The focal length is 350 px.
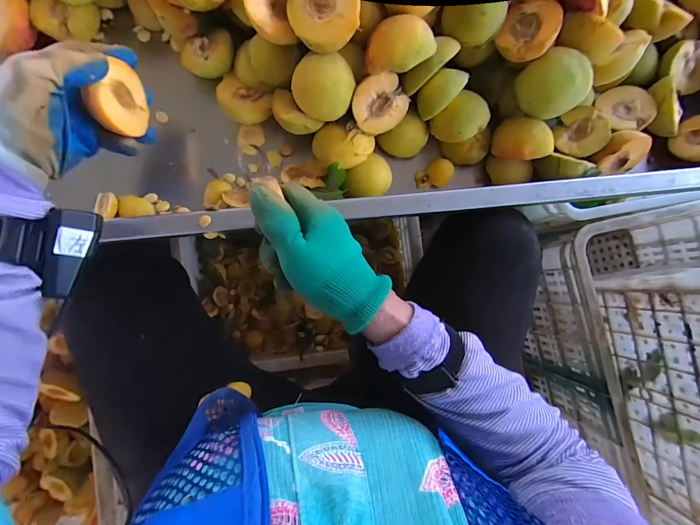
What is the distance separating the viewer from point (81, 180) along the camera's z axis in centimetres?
42.4

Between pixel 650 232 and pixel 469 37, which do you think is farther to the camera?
pixel 650 232

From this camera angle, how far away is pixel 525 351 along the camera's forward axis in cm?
73.1

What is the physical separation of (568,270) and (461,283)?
254 millimetres

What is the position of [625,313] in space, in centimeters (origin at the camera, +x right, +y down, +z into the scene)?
(41.0, 7.7, 52.2)

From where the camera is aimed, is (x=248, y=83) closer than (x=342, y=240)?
No

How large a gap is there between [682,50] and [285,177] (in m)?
0.448

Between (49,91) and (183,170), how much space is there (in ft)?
0.641

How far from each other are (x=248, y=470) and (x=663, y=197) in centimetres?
62.3

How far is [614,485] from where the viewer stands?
0.806 feet

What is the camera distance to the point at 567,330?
0.593m

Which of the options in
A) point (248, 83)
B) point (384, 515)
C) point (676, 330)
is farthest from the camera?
point (676, 330)

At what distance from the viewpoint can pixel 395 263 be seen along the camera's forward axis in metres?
0.555

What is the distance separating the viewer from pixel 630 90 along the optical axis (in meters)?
0.382

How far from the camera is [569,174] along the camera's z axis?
0.362 meters

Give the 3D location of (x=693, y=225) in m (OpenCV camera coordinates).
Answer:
(0.598, -0.064, 0.609)

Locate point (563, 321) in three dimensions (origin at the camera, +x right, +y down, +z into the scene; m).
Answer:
(0.366, 0.102, 0.601)

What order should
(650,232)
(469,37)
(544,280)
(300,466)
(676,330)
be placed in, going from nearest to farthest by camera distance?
(300,466), (469,37), (676,330), (544,280), (650,232)

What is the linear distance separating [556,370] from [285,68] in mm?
663

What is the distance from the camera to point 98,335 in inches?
16.09

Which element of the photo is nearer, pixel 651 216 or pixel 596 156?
pixel 596 156

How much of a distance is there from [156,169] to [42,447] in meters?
0.558

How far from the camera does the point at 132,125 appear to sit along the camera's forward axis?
0.318m
